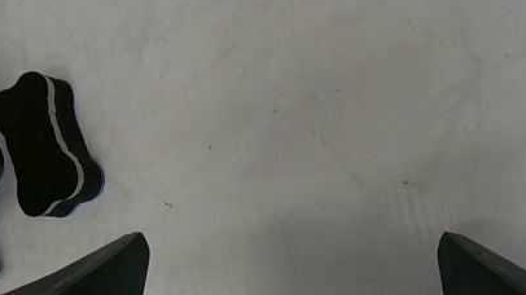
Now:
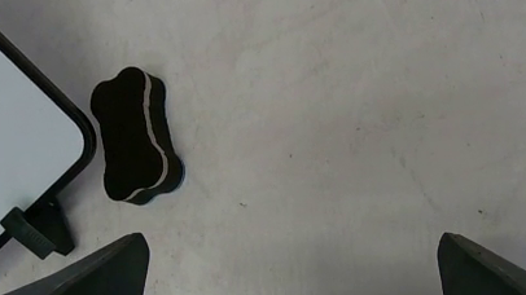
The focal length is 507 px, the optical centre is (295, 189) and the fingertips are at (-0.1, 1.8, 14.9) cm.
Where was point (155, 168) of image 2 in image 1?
[70, 176]
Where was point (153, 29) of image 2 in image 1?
[51, 27]
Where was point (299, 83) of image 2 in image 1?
[211, 70]
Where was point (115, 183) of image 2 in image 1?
[30, 198]
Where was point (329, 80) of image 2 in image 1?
[241, 64]
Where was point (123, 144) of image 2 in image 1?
[33, 155]
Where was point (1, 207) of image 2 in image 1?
out of view
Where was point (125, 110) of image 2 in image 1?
[30, 119]
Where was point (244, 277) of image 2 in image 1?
[179, 278]
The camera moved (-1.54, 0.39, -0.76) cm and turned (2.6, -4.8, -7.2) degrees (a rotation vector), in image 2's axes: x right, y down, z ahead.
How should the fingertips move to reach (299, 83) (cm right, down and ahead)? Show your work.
In image 1: (211, 70)
Lens distortion: small
Without the rotation = (211, 70) rotated by (-2.6, 4.8, 7.2) degrees = (268, 88)
Disparity in x = 268 − 299 = -31 px
Pixels from centre = 268 − 295 = -27 px
Depth = (focal length × move right − pixels from centre × move ahead) / disparity = (507 × (-1.54) − (-27) × (-0.76)) / (-31) = (-780.78 − 20.52) / (-31) = -801.3 / (-31) = 25.8 cm
Right of the camera = (x − centre x) × depth / focal length = (299 − 295) × 25.8 / 507 = 0.2 cm
Down from the camera = (y − centre y) × depth / focal length = (83 − 189) × 25.8 / 507 = -5.4 cm
From the fingertips = (right, down, depth) − fingertips = (0.2, -5.4, 25.8) − (-0.1, 1.8, 14.9) = (0.3, -7.2, 10.9) cm
Would closing now pinch that exact spot? no
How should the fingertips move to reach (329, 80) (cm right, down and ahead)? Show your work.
In image 1: (241, 64)
Lens distortion: small
Without the rotation = (241, 64) rotated by (-2.6, 4.8, 7.2) degrees = (298, 86)
Disparity in x = 298 − 329 = -31 px
Pixels from centre = 298 − 295 = 3 px
Depth = (focal length × move right − pixels from centre × move ahead) / disparity = (507 × (-1.54) − 3 × (-0.76)) / (-31) = (-780.78 − (-2.28)) / (-31) = -778.5 / (-31) = 25.1 cm
Right of the camera = (x − centre x) × depth / focal length = (329 − 295) × 25.1 / 507 = 1.7 cm
Down from the camera = (y − centre y) × depth / focal length = (80 − 189) × 25.1 / 507 = -5.4 cm
From the fingertips = (right, down, depth) − fingertips = (1.7, -5.4, 25.1) − (-0.1, 1.8, 14.9) = (1.8, -7.2, 10.2) cm
Would closing now pinch that exact spot? no
